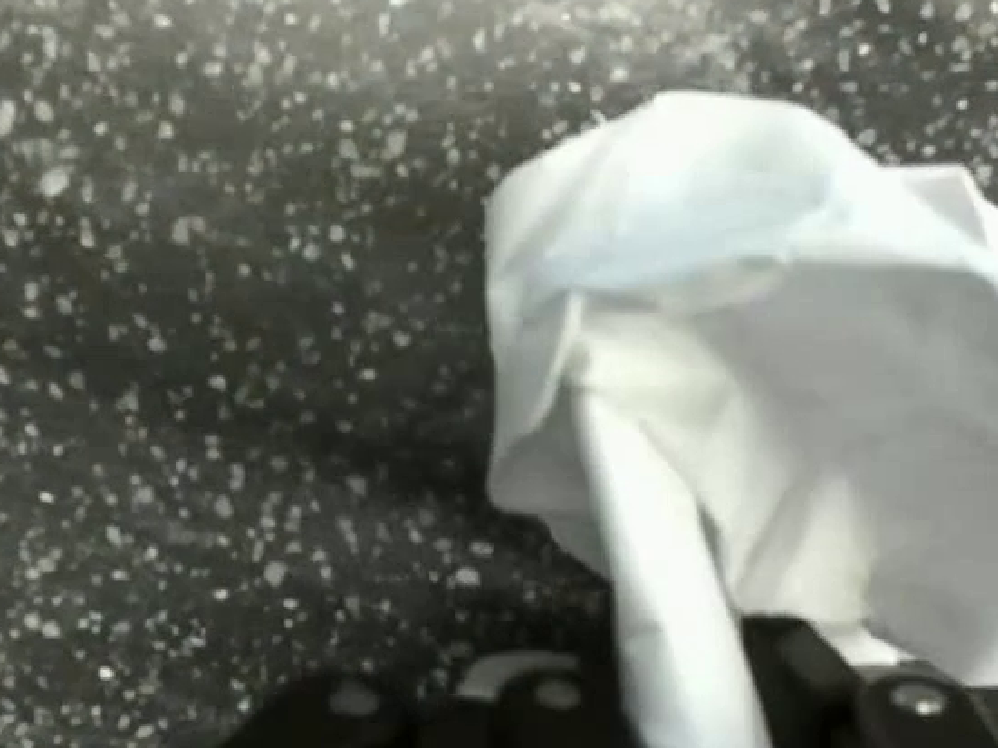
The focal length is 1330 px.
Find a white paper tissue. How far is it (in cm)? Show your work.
Position in the image: (835, 422)
Opposite edges: (618, 119), (993, 683)
Apparent size = √((993 - 618)² + (683 - 119)²) = 677 px
Real size ≈ 8.1 cm
Distance = focal length × real size / apparent size = 1330 × 8.1 / 677 = 15.9 cm
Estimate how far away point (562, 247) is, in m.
0.154
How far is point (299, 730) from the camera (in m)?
0.118
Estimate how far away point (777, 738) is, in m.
0.141
